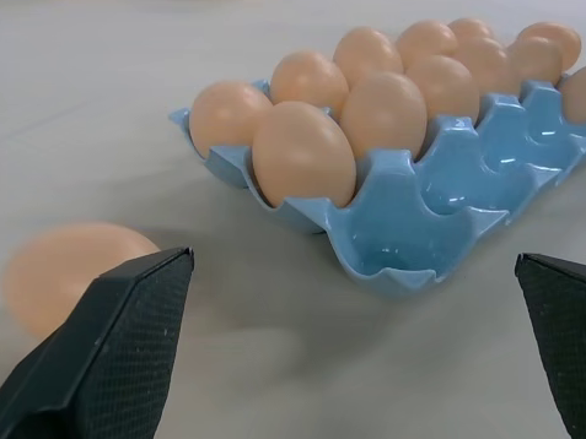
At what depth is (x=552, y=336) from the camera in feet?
0.281

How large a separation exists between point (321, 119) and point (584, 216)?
142 millimetres

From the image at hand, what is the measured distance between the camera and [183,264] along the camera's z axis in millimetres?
99

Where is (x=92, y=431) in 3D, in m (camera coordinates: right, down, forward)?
(-0.025, 0.027, 0.061)

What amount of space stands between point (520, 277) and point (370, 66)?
0.513 ft

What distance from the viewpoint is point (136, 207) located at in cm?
21.1

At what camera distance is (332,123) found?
187mm

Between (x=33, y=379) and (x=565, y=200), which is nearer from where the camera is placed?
(x=33, y=379)

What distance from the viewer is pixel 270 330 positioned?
6.18 inches

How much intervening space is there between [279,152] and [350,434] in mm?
99

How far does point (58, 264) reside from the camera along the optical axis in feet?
0.450

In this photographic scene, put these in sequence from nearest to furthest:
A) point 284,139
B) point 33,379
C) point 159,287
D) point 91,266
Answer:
point 33,379, point 159,287, point 91,266, point 284,139

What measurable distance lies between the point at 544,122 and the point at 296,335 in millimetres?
186

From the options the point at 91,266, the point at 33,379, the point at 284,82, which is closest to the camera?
the point at 33,379

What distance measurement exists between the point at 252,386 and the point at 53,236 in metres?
0.074

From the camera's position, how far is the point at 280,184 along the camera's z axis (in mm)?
180

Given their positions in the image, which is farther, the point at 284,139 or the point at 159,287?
the point at 284,139

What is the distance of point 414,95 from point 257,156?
0.074 meters

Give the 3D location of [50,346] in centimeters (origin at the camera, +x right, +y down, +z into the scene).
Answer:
(-3.2, 1.7, 6.5)

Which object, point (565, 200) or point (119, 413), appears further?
point (565, 200)

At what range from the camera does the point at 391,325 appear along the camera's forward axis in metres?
0.162

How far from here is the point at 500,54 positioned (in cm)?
24.2

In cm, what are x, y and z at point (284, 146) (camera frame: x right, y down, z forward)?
(-0.3, -2.7, 17.8)
